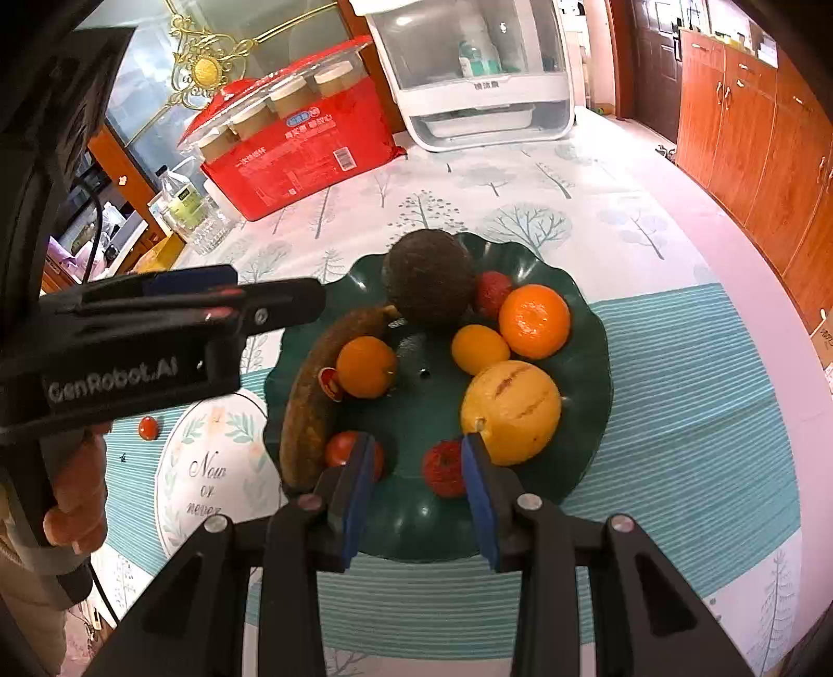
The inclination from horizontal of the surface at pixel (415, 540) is 36°.
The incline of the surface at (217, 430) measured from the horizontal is 1°.
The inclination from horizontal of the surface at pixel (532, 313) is 18°.
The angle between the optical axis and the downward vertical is 37°.
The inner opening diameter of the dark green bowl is 21.9 centimetres.
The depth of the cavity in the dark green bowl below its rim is 1.9 centimetres.
